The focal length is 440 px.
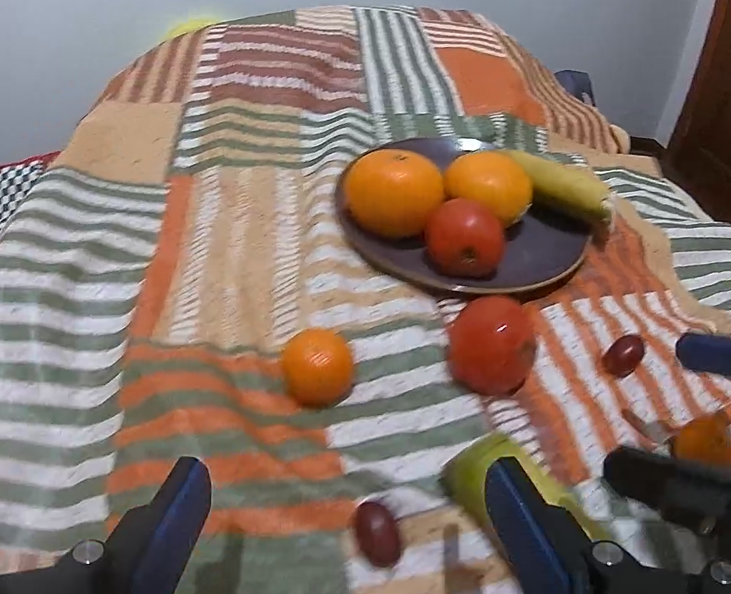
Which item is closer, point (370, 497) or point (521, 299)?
point (370, 497)

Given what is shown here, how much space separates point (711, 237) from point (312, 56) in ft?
1.55

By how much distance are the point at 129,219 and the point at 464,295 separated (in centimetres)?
25.1

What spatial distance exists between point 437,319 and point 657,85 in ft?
7.33

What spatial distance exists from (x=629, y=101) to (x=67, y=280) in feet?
7.32

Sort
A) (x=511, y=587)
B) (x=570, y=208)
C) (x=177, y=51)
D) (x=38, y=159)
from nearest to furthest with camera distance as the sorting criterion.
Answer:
(x=511, y=587) → (x=570, y=208) → (x=177, y=51) → (x=38, y=159)

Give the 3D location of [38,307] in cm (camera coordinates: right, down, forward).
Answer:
(-20.5, 0.0, 22.1)

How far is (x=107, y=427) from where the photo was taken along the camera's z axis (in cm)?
19.8

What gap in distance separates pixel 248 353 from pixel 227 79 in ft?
1.08

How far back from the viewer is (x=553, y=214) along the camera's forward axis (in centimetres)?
32.2

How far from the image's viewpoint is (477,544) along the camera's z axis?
15.5 cm

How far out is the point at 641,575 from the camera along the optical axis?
5.8 centimetres

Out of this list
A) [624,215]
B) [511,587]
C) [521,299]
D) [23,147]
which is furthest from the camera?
[23,147]

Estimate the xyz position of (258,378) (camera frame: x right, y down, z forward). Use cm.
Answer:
(-5.7, 4.3, 22.8)

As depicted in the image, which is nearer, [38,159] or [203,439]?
[203,439]

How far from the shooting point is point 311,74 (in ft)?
1.49

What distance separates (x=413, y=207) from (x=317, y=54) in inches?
12.72

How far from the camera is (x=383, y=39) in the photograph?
544 millimetres

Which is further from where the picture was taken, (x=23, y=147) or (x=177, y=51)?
(x=23, y=147)

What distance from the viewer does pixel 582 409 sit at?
0.662 ft

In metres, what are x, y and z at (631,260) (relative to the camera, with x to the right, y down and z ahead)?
(0.204, -0.033, 0.295)

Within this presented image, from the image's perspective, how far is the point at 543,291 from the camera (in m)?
0.27

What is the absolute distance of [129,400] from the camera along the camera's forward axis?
7.89 inches
